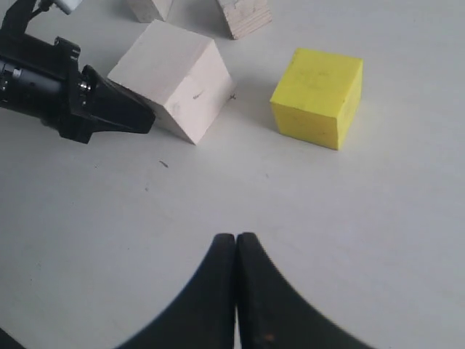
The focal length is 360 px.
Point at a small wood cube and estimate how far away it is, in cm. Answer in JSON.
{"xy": [173, 65], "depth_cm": 33.2}
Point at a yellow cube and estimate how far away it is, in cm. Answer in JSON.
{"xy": [315, 98], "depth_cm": 29.8}
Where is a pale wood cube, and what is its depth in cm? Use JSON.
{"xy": [147, 10], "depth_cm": 47.3}
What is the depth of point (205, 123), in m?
0.383
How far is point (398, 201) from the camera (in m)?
0.303
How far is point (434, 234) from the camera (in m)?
0.285
